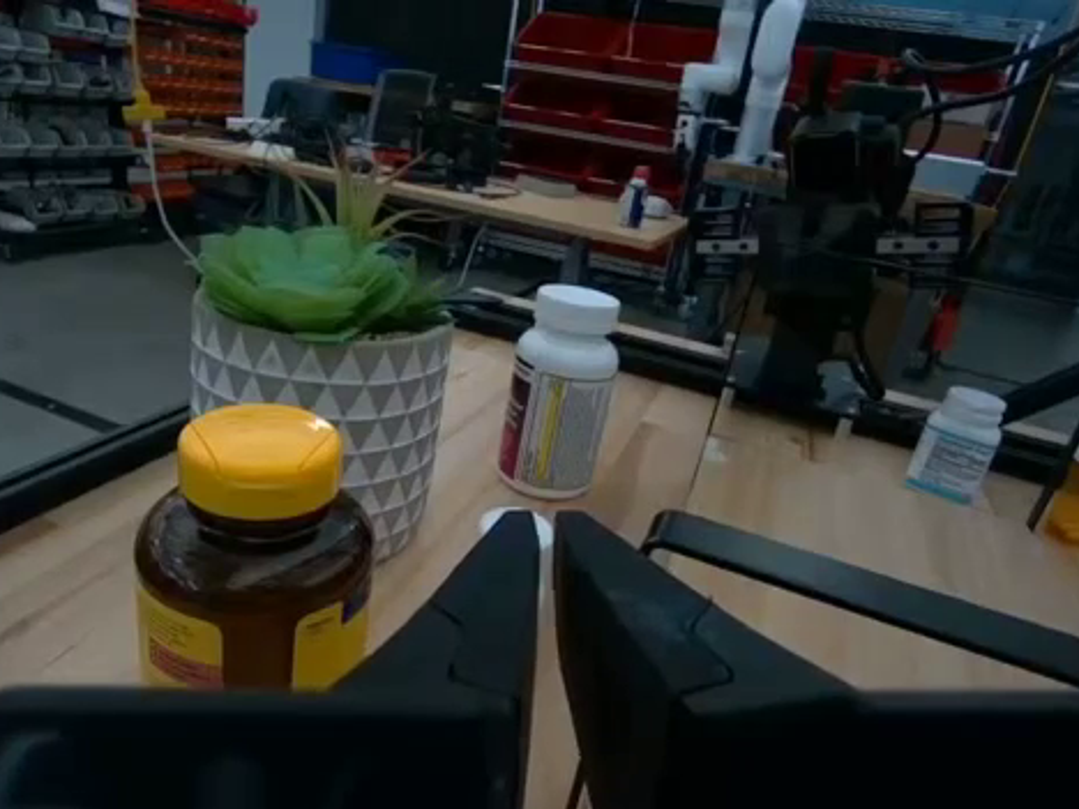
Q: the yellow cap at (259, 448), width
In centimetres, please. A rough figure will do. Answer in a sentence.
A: I'd say 4 centimetres.
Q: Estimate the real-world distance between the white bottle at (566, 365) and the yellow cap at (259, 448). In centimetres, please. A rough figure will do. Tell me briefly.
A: Looks like 27 centimetres.
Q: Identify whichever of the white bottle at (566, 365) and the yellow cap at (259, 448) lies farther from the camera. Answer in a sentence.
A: The white bottle is more distant.
